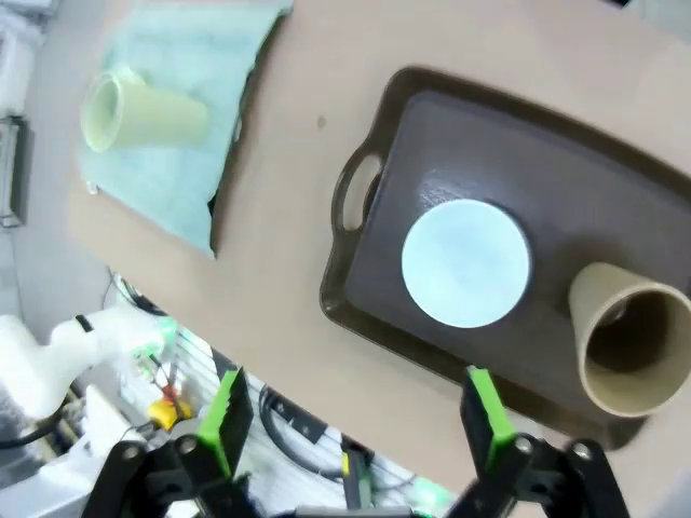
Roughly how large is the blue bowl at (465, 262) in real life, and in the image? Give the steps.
Physical span ≈ 11.4 cm
Edges: (466, 199), (466, 327)
Apparent span = 327 - 199 = 128 px
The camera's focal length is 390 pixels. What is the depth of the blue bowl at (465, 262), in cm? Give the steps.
Distance = focal length · physical span / apparent span = 390 · 11.4 / 128 = 34.7 cm
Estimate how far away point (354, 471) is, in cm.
61.9
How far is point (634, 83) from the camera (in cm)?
27.9
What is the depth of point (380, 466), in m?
0.649
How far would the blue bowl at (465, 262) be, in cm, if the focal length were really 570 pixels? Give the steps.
Distance = focal length · physical span / apparent span = 570 · 11.4 / 128 = 50.8 cm
